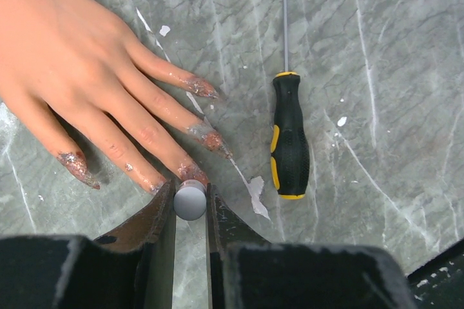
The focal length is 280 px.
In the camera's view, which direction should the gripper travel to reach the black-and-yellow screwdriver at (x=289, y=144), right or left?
Right

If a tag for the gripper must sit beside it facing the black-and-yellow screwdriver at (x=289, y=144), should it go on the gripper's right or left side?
Right

